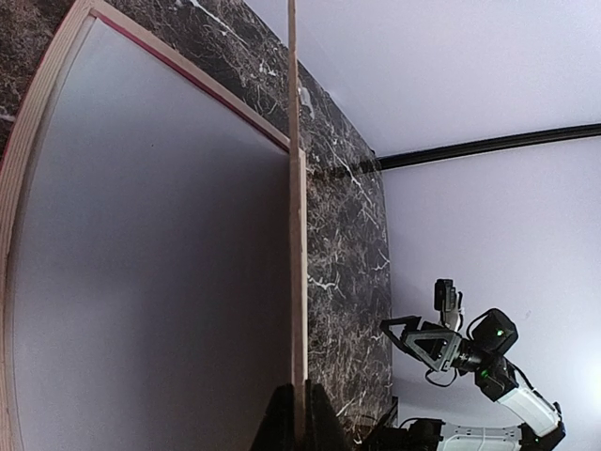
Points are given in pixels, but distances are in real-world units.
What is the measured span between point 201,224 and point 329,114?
409 mm

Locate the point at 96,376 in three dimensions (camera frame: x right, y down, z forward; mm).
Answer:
(-125, 95, 164)

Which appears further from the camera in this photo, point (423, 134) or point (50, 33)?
point (423, 134)

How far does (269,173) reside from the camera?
38.1cm

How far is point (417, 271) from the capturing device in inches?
34.79

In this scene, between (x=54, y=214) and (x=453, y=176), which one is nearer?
(x=54, y=214)

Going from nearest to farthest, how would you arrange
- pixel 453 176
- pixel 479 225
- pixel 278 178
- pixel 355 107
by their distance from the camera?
pixel 278 178
pixel 355 107
pixel 479 225
pixel 453 176

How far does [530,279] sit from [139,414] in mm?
933

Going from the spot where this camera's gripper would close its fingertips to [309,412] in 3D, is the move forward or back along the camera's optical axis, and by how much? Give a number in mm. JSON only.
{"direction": "back", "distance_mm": 20}

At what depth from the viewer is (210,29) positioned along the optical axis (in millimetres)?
309

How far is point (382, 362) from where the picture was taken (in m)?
0.71

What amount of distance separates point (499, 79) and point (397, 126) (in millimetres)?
294

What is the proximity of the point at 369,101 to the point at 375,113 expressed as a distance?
5.4 cm

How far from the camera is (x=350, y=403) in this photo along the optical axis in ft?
1.68

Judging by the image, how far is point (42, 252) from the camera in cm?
14.9

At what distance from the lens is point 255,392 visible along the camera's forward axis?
0.30 meters

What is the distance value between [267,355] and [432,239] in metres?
0.71

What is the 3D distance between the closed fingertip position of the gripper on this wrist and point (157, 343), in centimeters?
16.2

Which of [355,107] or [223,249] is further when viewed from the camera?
[355,107]

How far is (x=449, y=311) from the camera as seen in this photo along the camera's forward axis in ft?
1.56

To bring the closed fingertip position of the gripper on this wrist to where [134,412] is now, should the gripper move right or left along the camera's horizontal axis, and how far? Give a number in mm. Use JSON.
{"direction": "left", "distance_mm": 113}

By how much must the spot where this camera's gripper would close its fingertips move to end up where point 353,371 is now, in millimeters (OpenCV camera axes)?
(109, 210, 448)

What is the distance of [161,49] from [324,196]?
1.120ft

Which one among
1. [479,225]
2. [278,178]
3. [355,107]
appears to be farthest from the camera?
[479,225]

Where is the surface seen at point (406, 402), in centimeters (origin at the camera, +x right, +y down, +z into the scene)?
(33.2, 51.4, 80.7)

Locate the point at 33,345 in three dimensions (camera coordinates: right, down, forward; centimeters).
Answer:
(-14.7, 6.7, 13.3)

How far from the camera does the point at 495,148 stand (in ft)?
2.67
